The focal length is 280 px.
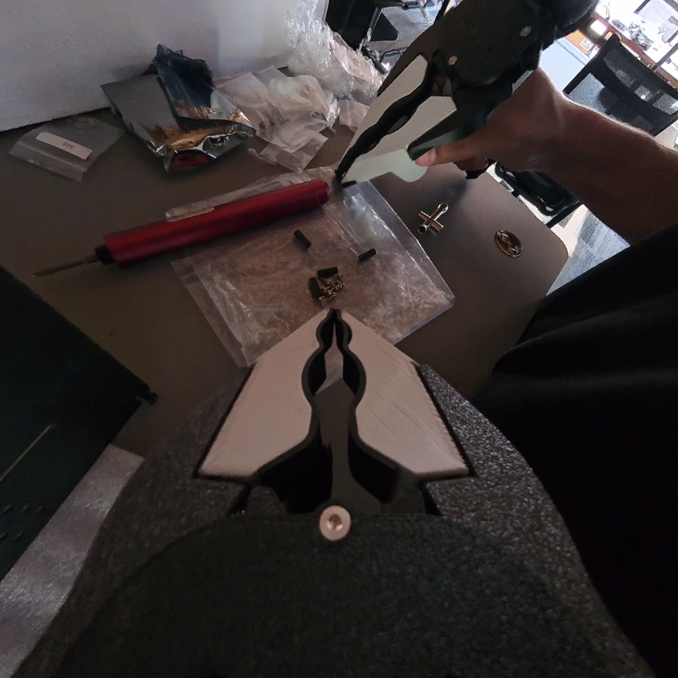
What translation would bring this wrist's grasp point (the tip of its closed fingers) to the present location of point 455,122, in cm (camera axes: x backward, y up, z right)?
(-4.9, 13.9, 8.3)

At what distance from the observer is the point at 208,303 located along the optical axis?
0.188m

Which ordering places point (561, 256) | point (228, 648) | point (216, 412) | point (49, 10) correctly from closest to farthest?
1. point (228, 648)
2. point (216, 412)
3. point (49, 10)
4. point (561, 256)

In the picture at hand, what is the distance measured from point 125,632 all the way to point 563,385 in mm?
214

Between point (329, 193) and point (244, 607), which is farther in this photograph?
point (329, 193)

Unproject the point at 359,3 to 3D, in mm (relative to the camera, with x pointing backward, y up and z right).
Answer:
(-1570, 1850, 114)

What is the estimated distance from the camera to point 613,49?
3.810 feet

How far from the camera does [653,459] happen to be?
0.393ft

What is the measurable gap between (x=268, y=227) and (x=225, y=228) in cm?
3.5

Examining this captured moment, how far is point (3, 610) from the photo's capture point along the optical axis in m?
0.114

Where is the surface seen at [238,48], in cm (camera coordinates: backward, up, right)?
(-25.7, 26.2, -9.1)

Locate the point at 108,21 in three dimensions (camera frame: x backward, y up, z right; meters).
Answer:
(-0.186, 0.208, -0.151)

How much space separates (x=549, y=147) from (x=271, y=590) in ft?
1.136

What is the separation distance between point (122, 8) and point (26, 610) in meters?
0.335

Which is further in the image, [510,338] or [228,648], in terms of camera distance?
[510,338]

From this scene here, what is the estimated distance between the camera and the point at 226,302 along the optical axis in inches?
7.48

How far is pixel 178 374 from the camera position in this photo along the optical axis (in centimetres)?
16.8

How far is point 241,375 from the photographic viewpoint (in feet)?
0.299

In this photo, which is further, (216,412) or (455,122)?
(455,122)

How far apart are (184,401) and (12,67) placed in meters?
0.228

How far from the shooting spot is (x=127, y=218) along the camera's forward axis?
0.635 feet

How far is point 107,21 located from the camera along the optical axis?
186 millimetres

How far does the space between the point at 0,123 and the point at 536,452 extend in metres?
0.390

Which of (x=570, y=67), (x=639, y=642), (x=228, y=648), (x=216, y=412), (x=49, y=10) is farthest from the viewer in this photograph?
(x=570, y=67)

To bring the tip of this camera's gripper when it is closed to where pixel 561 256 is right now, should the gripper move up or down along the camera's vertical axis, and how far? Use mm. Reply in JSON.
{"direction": "up", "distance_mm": 80}

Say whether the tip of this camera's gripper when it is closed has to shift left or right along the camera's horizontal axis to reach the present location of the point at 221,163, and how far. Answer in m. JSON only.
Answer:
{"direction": "left", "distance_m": 0.097}

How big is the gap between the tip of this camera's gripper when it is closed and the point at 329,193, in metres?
0.155
